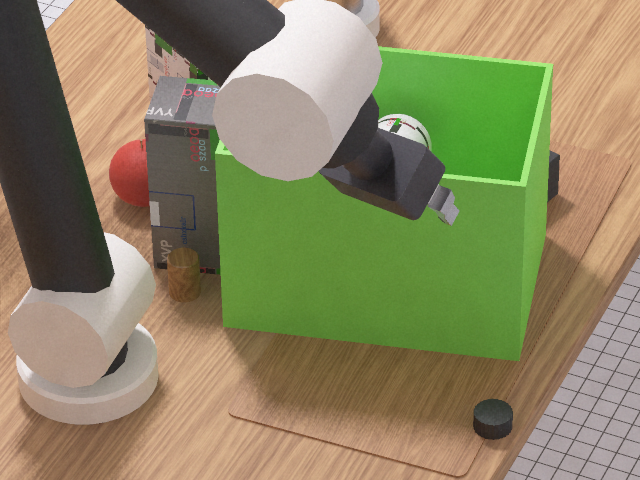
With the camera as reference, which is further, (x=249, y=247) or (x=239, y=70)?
(x=249, y=247)

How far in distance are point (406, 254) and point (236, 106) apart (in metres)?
0.512

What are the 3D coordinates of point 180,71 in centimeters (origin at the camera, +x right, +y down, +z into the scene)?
(-14.5, -17.5, 303.7)

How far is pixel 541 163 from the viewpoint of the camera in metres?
2.894

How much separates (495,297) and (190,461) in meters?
0.338

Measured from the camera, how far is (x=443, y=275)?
9.314 feet

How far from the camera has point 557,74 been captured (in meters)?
3.265

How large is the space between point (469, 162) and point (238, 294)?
28.3cm

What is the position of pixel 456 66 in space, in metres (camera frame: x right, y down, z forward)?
(0.136, -0.173, 2.919)

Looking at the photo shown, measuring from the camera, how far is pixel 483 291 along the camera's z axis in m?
2.842

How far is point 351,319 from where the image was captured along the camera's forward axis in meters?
2.898

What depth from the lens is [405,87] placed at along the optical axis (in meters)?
2.948

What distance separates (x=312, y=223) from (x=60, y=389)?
29.1 cm

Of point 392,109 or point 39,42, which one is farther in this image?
point 392,109

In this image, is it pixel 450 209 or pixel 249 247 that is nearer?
pixel 450 209

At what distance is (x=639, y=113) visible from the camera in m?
3.207

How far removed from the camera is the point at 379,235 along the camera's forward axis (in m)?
2.823
